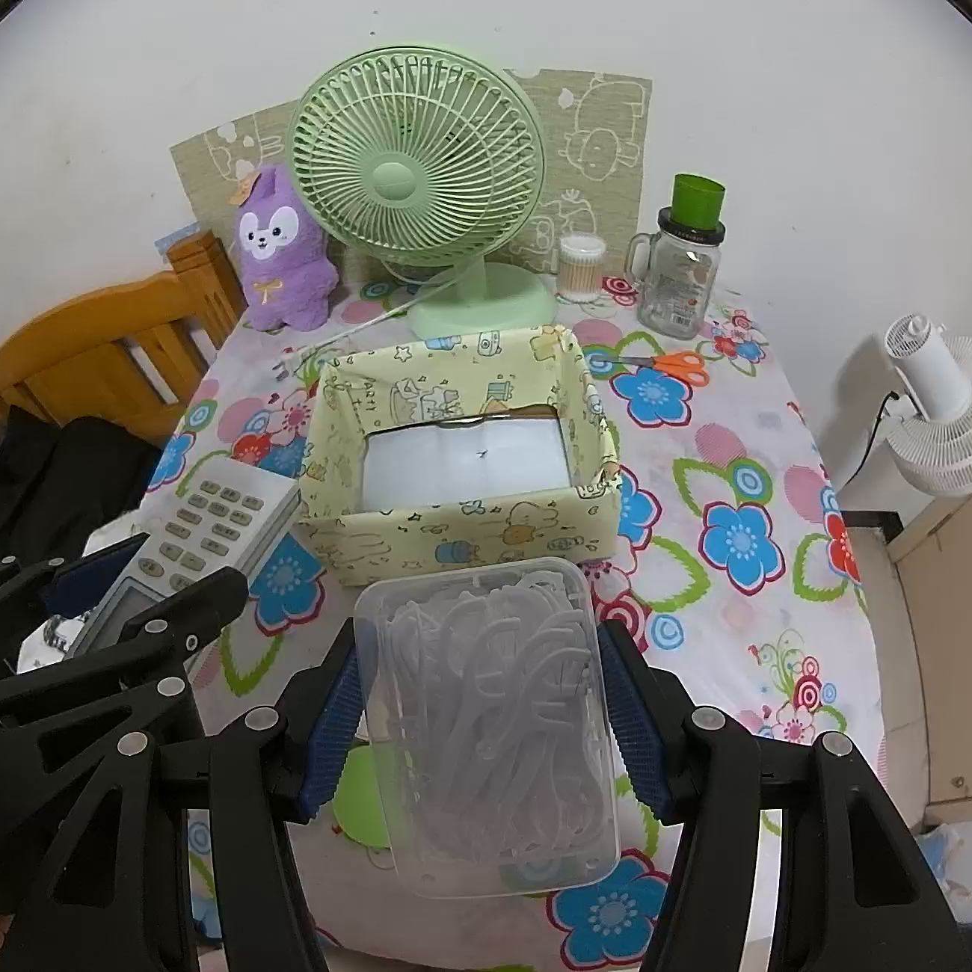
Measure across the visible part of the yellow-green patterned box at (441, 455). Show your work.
Physical span ≈ 19.8 cm
Endpoints: (303, 470), (612, 438)
Span in pixels = sqrt((612 - 303)^2 + (470 - 438)^2) = 311 px
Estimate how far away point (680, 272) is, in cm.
39.9
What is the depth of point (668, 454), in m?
0.39
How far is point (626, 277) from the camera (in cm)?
54.5
